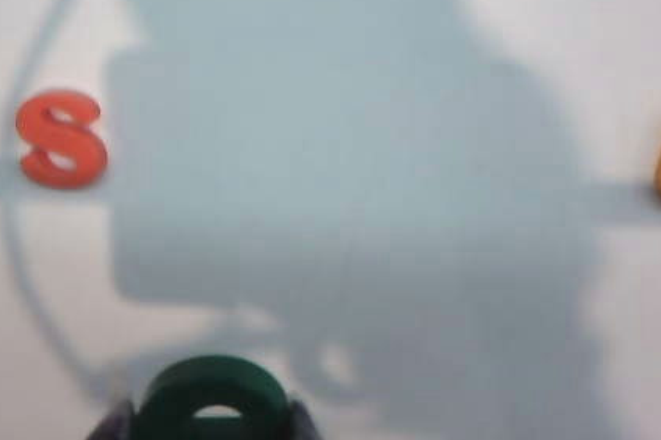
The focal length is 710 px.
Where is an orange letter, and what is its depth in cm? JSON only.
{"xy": [57, 135], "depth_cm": 16.8}
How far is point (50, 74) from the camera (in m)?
0.169
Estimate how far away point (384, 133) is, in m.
0.166
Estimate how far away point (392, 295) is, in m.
0.177
